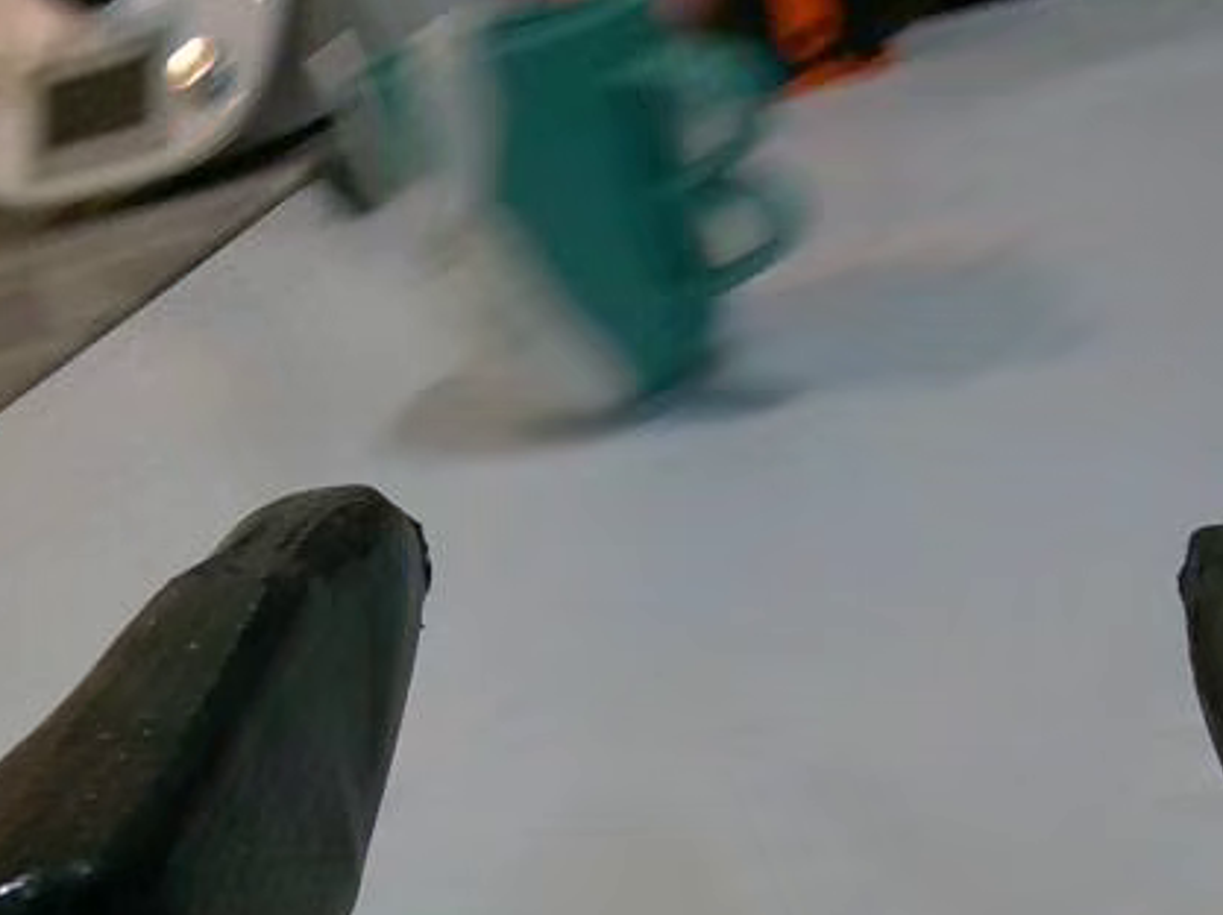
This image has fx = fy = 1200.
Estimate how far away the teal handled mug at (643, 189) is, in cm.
27.6
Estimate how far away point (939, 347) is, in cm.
30.3
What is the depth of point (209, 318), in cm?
53.0
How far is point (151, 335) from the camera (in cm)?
52.8
